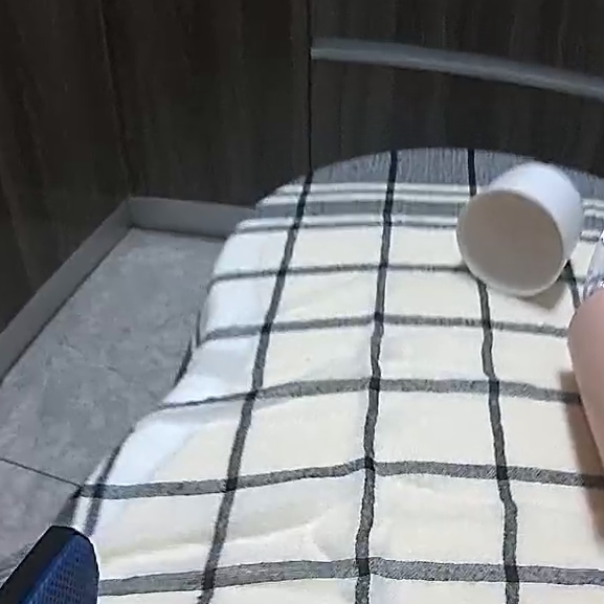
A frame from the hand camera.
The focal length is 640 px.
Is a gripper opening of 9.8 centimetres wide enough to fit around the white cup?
yes

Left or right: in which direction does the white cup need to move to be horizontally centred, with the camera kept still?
left

